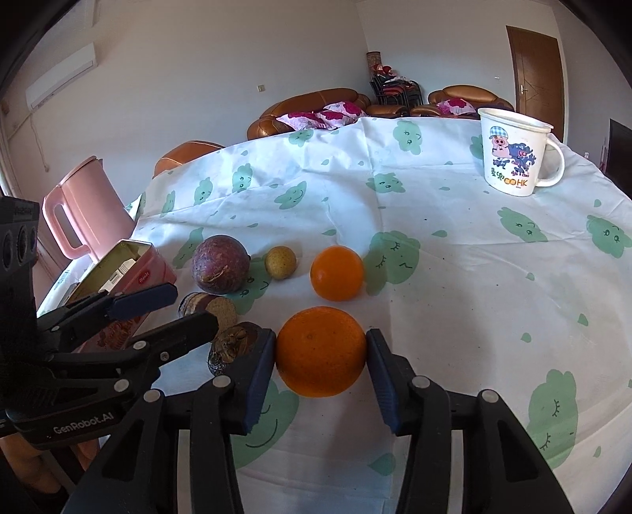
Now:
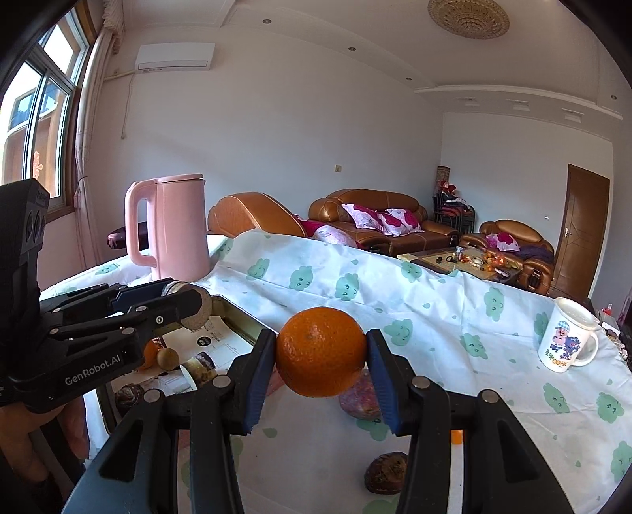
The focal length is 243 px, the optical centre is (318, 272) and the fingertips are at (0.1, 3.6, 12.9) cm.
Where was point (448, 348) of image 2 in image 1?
[344, 192]
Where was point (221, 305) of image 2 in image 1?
[127, 248]
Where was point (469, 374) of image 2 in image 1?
[368, 211]
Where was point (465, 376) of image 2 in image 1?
[362, 214]
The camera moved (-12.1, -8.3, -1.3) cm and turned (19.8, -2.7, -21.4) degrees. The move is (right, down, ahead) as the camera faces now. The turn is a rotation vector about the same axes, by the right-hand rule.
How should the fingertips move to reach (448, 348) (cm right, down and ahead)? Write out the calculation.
Match in image 1: (344, 192)
Lens distortion: too large to triangulate
Depth ≈ 28.4 cm
Right of the camera ≈ 17.6 cm
Down from the camera ≈ 10.3 cm
Offset = (right, down, depth) - fingertips = (17.6, 10.3, 28.4) - (0.1, 3.6, 12.9) = (17.5, 6.7, 15.5) cm
Would closing now pinch that exact spot? no
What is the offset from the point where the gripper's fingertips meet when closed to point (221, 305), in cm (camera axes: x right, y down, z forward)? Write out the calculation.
Match in image 1: (127, 248)
Lens distortion: too large to triangulate
Depth ≈ 31.7 cm
Right of the camera ≈ -13.5 cm
Down from the camera ≈ 4.6 cm
Offset = (right, down, depth) - fingertips = (-13.5, 4.6, 31.7) - (0.1, 3.6, 12.9) = (-13.6, 1.0, 18.8) cm
Would closing now pinch that exact spot? no
